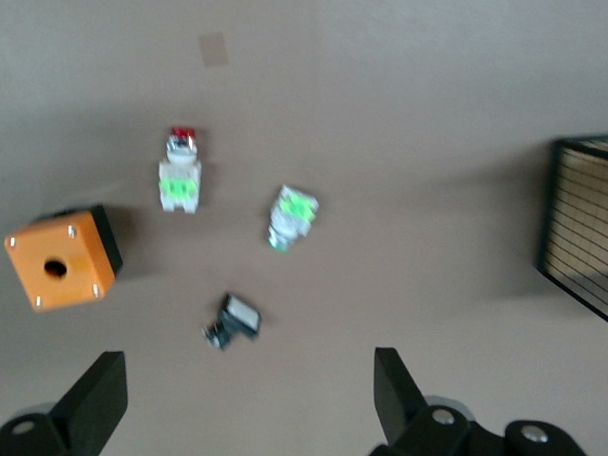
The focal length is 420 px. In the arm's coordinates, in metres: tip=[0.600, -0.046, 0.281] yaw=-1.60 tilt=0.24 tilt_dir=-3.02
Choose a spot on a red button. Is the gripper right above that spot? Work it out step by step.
Red button: pixel (182, 133)
Where the gripper would land: (257, 171)
Offset right in the image ~ -0.070 m
Offset up in the image ~ 0.045 m
Image right, in the arm's axes = (cos(yaw), sin(yaw)) = (cos(-1.60), sin(-1.60)) = (-0.029, -1.000)
Image up, in the arm's axes = (-sin(yaw), cos(yaw)) = (1.000, -0.029)
Move = offset right * image right + offset up * image up = -0.070 * (-0.029, -1.000) + 0.045 * (1.000, -0.029) = (0.047, 0.069) m
New position = tip + move = (0.600, -0.046) + (0.047, 0.069) = (0.647, 0.023) m
Distance to move = sqrt(0.047**2 + 0.069**2) = 0.083 m
Lined up (within 0.02 m)? 0.083 >= 0.02, so no
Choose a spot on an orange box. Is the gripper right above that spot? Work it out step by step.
Orange box: pixel (62, 258)
Where the gripper would land: (257, 171)
Offset right in the image ~ -0.184 m
Offset up in the image ~ -0.061 m
Image right, in the arm's axes = (cos(yaw), sin(yaw)) = (cos(-1.60), sin(-1.60)) = (-0.029, -1.000)
Image up, in the arm's axes = (-sin(yaw), cos(yaw)) = (1.000, -0.029)
Move = offset right * image right + offset up * image up = -0.184 * (-0.029, -1.000) + (-0.061) * (1.000, -0.029) = (-0.056, 0.186) m
New position = tip + move = (0.600, -0.046) + (-0.056, 0.186) = (0.544, 0.140) m
Distance to move = sqrt((-0.056)**2 + 0.186**2) = 0.194 m
Lined up (within 0.02 m)? 0.194 >= 0.02, so no
